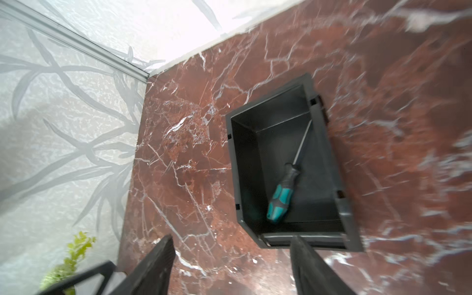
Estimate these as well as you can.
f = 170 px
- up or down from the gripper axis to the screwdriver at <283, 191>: Down.
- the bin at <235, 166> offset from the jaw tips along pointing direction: 128 millimetres.
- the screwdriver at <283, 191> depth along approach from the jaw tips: 120 millimetres.
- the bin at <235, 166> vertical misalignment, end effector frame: Down by 34 millimetres.
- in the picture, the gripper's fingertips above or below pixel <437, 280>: Above.
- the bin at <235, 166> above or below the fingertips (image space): Above.
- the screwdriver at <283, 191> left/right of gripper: Right.
